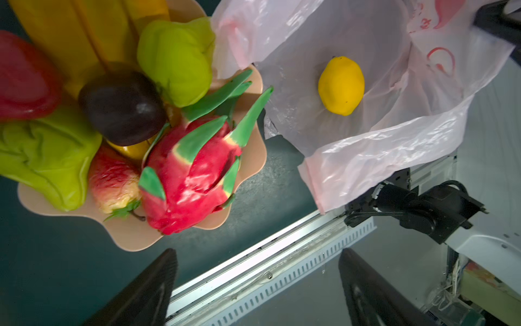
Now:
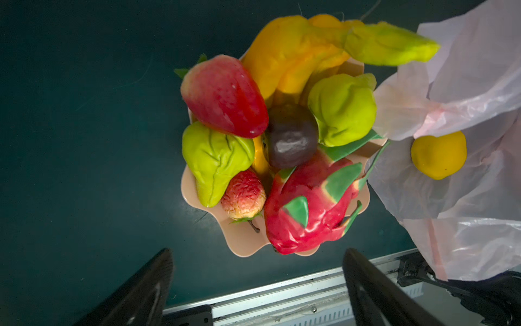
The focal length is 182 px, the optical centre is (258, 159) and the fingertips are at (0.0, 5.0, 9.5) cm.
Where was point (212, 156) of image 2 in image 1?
[6, 152]
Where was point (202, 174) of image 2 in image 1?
[18, 176]
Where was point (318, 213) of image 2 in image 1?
[181, 181]
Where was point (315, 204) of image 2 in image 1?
[174, 172]
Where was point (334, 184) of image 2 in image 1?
[187, 145]
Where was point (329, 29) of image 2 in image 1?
out of view
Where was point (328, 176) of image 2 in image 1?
[181, 138]
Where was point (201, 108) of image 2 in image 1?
out of view
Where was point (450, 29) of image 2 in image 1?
out of view
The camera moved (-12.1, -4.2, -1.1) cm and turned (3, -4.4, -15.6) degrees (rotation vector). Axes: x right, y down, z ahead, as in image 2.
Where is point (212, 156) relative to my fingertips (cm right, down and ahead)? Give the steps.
Match in image 1: (6, 152)
Lens distortion: small
Corrected for the turn = (6, 152) rotated by (-3, 4.4, 15.6) degrees = (53, 103)
Shift in x = 53 - 212 = -159 px
Pixels from centre = 53 - 258 = -205 px
Depth = (focal length * move right - pixels from centre * move ahead) / shift = (182 * (-12.1) - (-205) * (-1.1)) / (-159) = (-2202.2 - 225.5) / (-159) = -2427.7 / (-159) = 15.3 cm
Right of the camera = (x - centre x) * depth / focal length = (212 - 258) * 15.3 / 182 = -3.9 cm
Down from the camera = (y - centre y) * depth / focal length = (156 - 159) * 15.3 / 182 = -0.3 cm
From the fingertips = (right, down, depth) - fingertips = (-3.9, -0.3, 15.3) - (0.0, 5.0, 9.5) = (-3.9, -5.3, 5.8) cm
Between the fingers? no
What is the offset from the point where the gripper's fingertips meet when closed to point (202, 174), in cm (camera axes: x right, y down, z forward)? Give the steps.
Match in image 1: (18, 176)
Lens distortion: small
Corrected for the turn = (18, 176) rotated by (-3, 4.4, 15.6) degrees = (56, 126)
Shift in x = 56 - 202 = -146 px
Pixels from centre = 56 - 258 = -202 px
Depth = (focal length * move right - pixels from centre * move ahead) / shift = (182 * (-12.1) - (-202) * (-1.1)) / (-146) = (-2202.2 - 222.2) / (-146) = -2424.4 / (-146) = 16.6 cm
Right of the camera = (x - centre x) * depth / focal length = (202 - 258) * 16.6 / 182 = -5.1 cm
Down from the camera = (y - centre y) * depth / focal length = (174 - 159) * 16.6 / 182 = 1.4 cm
From the fingertips = (right, down, depth) - fingertips = (-5.1, 1.4, 16.6) - (0.0, 5.0, 9.5) = (-5.1, -3.6, 7.1) cm
Between the fingers? no
